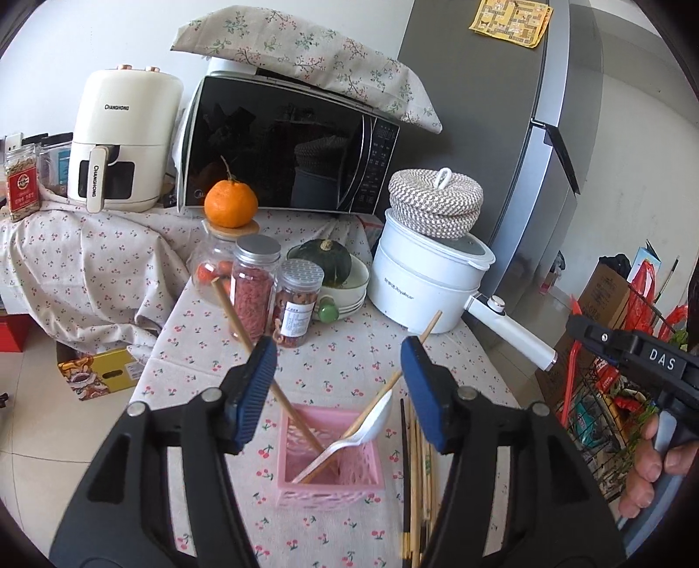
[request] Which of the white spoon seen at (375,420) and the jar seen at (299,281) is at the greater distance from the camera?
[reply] the jar
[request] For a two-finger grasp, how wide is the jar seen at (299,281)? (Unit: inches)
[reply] about 2.0 in
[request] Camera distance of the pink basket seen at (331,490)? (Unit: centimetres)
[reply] about 13.8 cm
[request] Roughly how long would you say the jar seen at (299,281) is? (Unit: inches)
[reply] about 5.1 in
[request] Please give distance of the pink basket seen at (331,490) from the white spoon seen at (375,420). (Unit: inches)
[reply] about 2.4 in
